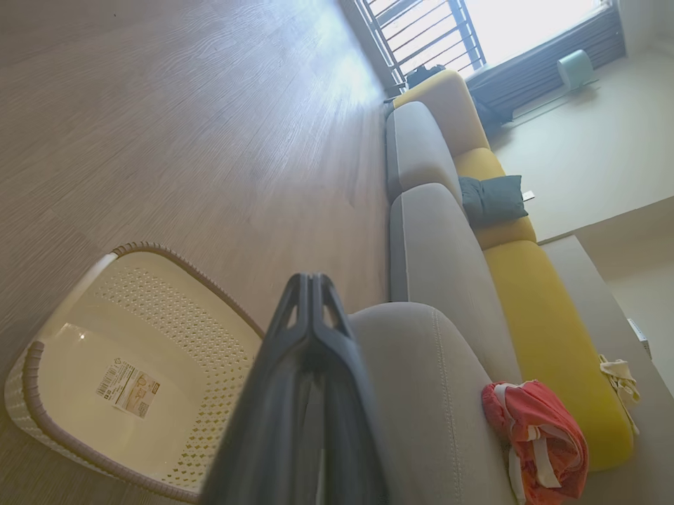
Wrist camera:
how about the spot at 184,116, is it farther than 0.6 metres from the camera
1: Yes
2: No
1
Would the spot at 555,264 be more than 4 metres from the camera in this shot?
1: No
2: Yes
1
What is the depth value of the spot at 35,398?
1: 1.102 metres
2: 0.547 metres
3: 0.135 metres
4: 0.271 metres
4
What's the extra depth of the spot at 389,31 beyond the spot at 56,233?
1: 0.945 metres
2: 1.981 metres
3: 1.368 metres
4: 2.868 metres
4
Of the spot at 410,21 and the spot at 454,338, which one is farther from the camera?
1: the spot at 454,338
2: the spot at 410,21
2
